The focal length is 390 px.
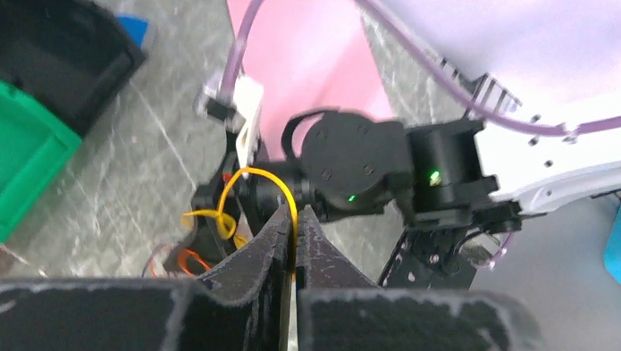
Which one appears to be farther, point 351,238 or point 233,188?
point 351,238

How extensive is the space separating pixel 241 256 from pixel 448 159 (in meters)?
0.24

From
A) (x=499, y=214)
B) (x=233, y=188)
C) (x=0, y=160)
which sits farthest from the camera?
(x=499, y=214)

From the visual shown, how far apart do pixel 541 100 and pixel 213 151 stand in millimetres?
595

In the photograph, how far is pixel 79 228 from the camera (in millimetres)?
402

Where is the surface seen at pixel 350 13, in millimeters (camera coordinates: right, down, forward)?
(66, -266, 626)

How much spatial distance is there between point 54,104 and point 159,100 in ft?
0.40

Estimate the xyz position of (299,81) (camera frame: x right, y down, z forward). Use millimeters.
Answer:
(-15, -135, 551)

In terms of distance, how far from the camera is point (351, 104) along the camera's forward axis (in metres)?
0.57

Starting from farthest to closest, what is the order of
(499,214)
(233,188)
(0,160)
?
1. (499,214)
2. (0,160)
3. (233,188)

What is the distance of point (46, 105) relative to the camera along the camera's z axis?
35.9 cm

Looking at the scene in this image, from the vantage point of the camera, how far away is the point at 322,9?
0.60 meters

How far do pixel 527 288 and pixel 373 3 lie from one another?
0.54 meters

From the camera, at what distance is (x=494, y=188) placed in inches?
10.98

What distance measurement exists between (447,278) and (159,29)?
0.52 metres

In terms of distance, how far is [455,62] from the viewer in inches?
28.44

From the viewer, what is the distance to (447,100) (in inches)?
25.79

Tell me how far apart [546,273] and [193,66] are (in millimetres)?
635

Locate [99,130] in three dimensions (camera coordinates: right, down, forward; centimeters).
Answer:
(-23.9, -5.1, 43.5)

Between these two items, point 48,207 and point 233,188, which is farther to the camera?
point 48,207

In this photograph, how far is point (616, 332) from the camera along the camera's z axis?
25.83 inches

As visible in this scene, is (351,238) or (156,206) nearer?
(156,206)

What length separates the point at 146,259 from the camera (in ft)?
1.37
